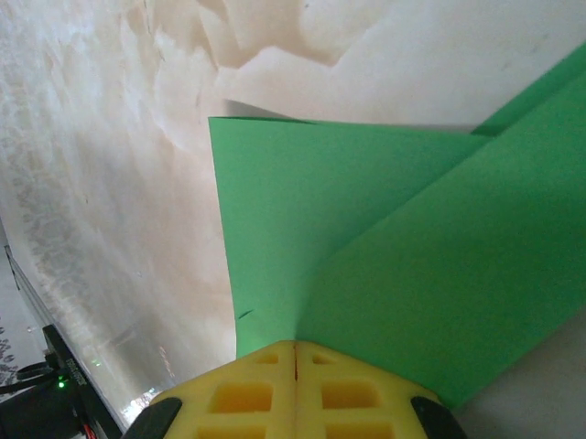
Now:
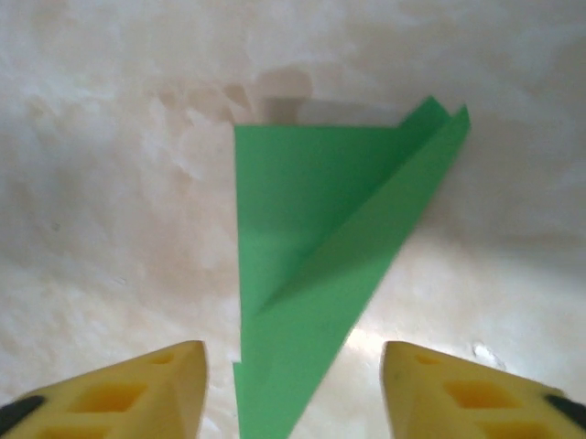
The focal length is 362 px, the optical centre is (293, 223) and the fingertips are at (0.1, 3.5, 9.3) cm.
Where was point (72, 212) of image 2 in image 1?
[93, 183]
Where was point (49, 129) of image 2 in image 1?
[61, 83]
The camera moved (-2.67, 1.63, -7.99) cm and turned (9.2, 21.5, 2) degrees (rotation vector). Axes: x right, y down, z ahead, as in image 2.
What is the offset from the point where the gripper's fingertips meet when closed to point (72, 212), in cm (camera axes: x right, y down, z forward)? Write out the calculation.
Match in image 1: (93, 183)
Lens distortion: small
With the camera's turn undone = (93, 183) rotated by (-9.2, -21.5, -2) degrees = (-144, 251)
Parallax in x = -144 - 72 = -216 px
Pixels from centre = -144 - 293 = -437 px
Depth = (focal length * move right - pixels from centre * move ahead) / parallax = (362 * (-2.67) - (-437) * (-7.99)) / (-216) = (-966.54 - 3491.63) / (-216) = -4458.17 / (-216) = 20.6 cm
Right of the camera = (x - centre x) * depth / focal length = (72 - 293) * 20.6 / 362 = -12.6 cm
Down from the camera = (y - centre y) * depth / focal length = (212 - 223) * 20.6 / 362 = -0.6 cm
From the fingertips = (right, down, depth) - fingertips = (-12.6, -0.6, 20.6) - (0.1, 3.5, 9.3) = (-12.7, -4.1, 11.3) cm
Would closing now pinch that exact spot? no
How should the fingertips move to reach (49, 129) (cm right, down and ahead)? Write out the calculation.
Match in image 1: (61, 83)
Lens distortion: small
With the camera's turn undone = (61, 83) rotated by (-9.2, -21.5, -2) degrees = (-188, 117)
Parallax in x = -188 - 49 = -237 px
Pixels from centre = -188 - 293 = -481 px
Depth = (focal length * move right - pixels from centre * move ahead) / parallax = (362 * (-2.67) - (-481) * (-7.99)) / (-237) = (-966.54 - 3843.19) / (-237) = -4809.73 / (-237) = 20.3 cm
Right of the camera: about -13.9 cm
Down from the camera: about -5.4 cm
From the fingertips = (right, down, depth) - fingertips = (-13.9, -5.4, 20.3) - (0.1, 3.5, 9.3) = (-14.0, -8.9, 11.0) cm
Would closing now pinch that exact spot? no
